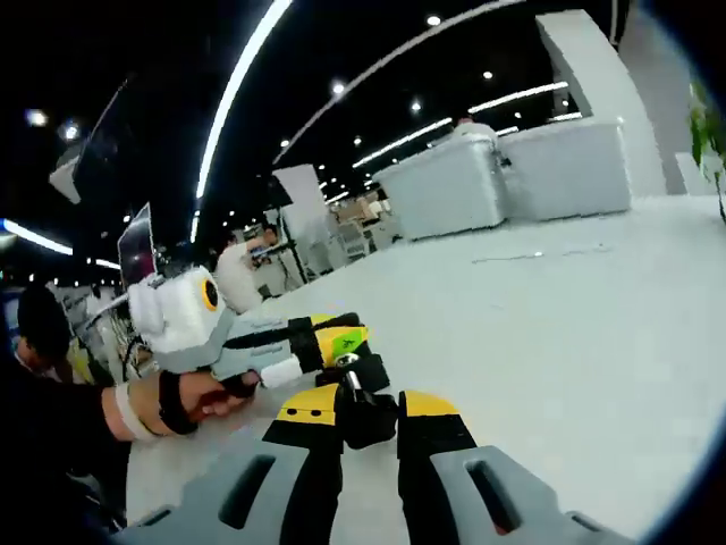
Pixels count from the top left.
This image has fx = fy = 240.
**The black fixture located at [365, 411] — depth? Tell me briefly.**
Depth: 97 mm.

**Range to pixel [471, 241]? Tell me briefly.**
Around 580 mm.

**Pixel [531, 330] vs pixel [323, 110]: is the first one nearer the camera?**
Yes

